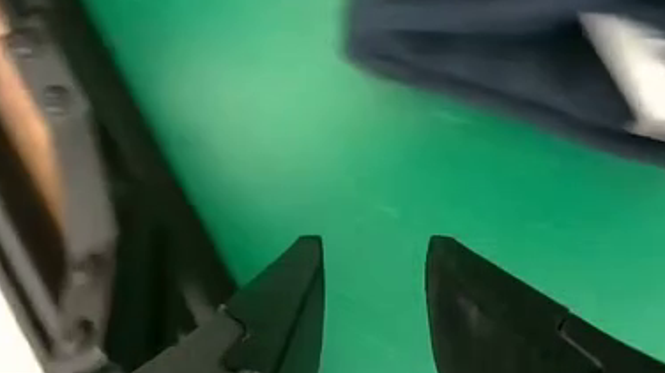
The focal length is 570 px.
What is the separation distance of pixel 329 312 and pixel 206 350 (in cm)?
12.7

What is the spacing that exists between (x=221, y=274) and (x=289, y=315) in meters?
0.12

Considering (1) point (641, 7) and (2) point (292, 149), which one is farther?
(2) point (292, 149)

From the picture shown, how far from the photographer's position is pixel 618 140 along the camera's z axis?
131 mm

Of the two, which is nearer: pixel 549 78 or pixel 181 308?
pixel 549 78

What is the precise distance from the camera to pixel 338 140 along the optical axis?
17.5cm

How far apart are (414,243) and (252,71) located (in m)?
0.07

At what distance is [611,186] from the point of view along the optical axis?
158 millimetres

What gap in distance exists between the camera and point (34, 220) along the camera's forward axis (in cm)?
19.7

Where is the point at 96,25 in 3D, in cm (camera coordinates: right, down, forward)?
(-8.0, -5.5, 18.7)

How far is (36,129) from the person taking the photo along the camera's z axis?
0.20m

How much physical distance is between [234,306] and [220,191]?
11.8 centimetres

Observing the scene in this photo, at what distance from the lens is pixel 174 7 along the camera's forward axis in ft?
0.59

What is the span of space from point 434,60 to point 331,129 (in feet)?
0.15

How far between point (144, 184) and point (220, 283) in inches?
1.62

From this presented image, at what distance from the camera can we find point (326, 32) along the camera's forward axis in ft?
0.56

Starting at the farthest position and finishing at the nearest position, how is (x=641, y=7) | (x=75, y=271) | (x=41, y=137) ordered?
(x=41, y=137)
(x=75, y=271)
(x=641, y=7)

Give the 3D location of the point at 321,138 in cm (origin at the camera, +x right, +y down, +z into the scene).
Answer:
(-0.4, -1.5, 17.6)

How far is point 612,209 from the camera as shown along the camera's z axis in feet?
0.52

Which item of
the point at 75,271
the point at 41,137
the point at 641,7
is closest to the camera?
the point at 641,7

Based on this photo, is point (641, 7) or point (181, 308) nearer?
point (641, 7)

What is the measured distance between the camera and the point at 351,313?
0.18 meters

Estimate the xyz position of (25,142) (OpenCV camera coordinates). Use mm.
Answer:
(-111, -16, 200)
